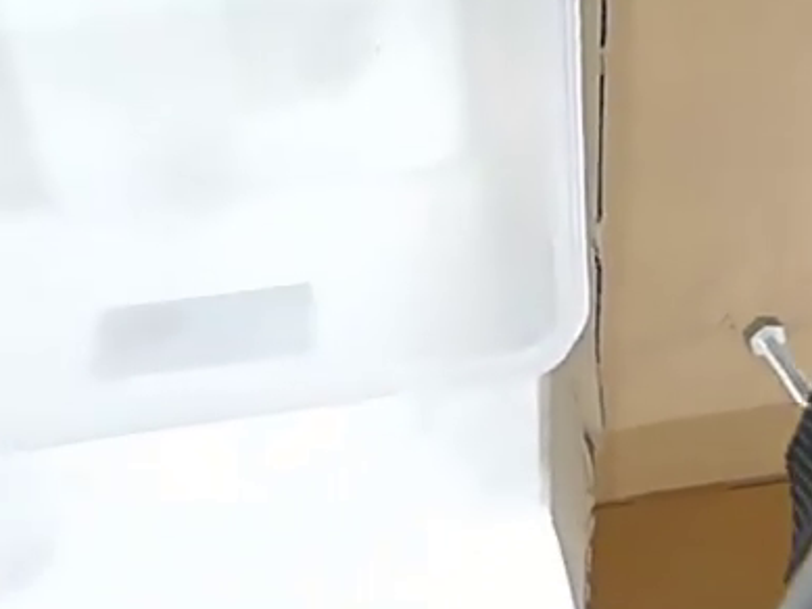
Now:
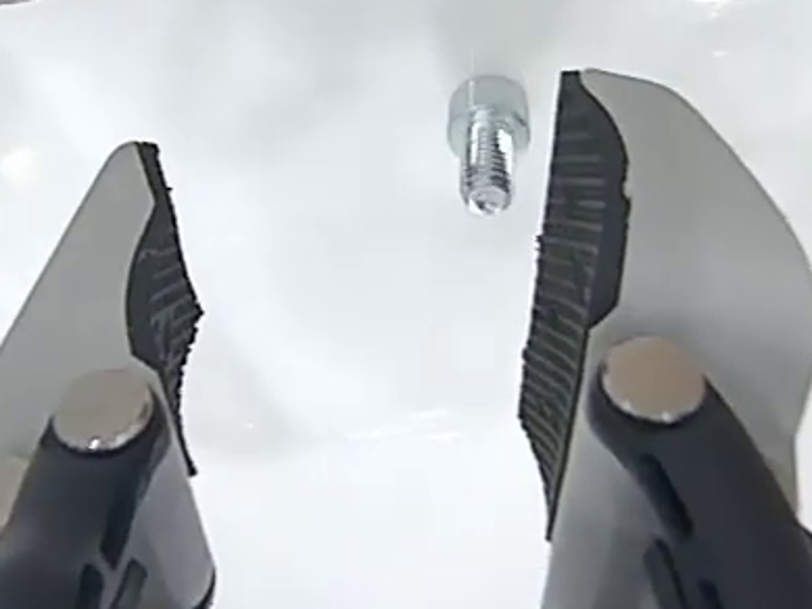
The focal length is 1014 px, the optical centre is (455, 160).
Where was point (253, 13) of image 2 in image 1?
out of view
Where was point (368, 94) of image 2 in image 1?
out of view
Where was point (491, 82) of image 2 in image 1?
out of view
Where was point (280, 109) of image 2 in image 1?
out of view
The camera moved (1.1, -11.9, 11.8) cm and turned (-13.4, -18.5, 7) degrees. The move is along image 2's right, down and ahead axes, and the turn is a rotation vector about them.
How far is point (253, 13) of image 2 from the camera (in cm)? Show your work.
In image 1: out of view, so can't triangulate
Depth by eye ≈ 15.1 cm
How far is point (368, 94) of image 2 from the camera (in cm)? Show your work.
In image 1: out of view, so can't triangulate
Depth by eye ≈ 16.0 cm
